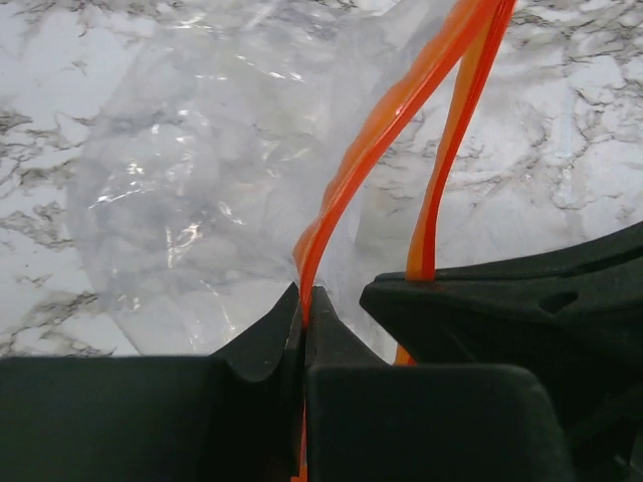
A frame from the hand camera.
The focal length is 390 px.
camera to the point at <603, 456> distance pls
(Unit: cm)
About 9.4 centimeters from the camera.
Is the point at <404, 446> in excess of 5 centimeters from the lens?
No
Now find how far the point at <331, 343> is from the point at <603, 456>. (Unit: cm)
roughly 7.3 centimeters
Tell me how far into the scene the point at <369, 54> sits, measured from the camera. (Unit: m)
It's roughly 0.337 meters from the lens.
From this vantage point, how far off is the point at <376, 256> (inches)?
Depth: 13.5 inches.
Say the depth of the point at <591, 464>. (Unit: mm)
Close to 96 millimeters.
